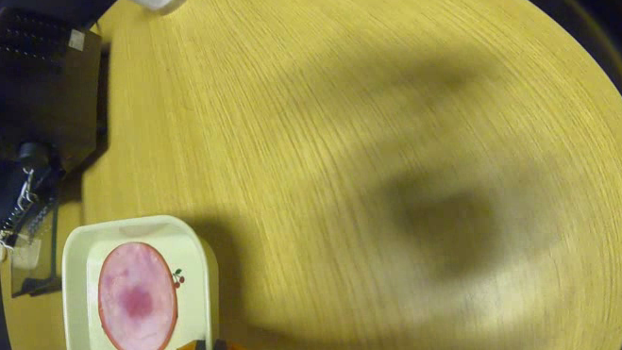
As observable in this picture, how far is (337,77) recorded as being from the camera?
181 millimetres

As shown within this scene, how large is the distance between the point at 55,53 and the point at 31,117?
125 millimetres

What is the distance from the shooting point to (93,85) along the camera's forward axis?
0.945 ft

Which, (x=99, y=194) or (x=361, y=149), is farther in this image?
(x=99, y=194)

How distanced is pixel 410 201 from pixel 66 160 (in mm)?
320

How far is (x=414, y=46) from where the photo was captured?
0.527 feet

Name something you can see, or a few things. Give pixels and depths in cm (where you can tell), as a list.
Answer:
- black toaster oven (27, 92): 19.9 cm
- wide wooden table (353, 154): 16.8 cm
- cream square plate (84, 314): 16.4 cm
- wire rack (20, 208)

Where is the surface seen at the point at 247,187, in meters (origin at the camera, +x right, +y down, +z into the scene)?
(-0.041, 0.009, 0.197)

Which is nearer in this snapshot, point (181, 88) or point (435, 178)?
point (435, 178)

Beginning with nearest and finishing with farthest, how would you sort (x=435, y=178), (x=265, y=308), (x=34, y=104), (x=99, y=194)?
1. (x=435, y=178)
2. (x=265, y=308)
3. (x=34, y=104)
4. (x=99, y=194)

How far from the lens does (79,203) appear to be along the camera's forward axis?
31.2 centimetres

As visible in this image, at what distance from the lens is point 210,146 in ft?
0.72

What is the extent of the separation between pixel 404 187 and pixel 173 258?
137mm

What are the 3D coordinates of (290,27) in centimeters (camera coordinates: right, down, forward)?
(-0.6, -12.5, 20.6)

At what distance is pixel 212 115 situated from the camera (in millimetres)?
226

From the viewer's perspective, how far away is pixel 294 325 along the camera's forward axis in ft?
0.53

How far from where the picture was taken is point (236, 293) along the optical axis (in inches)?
7.22

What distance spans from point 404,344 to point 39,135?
343mm
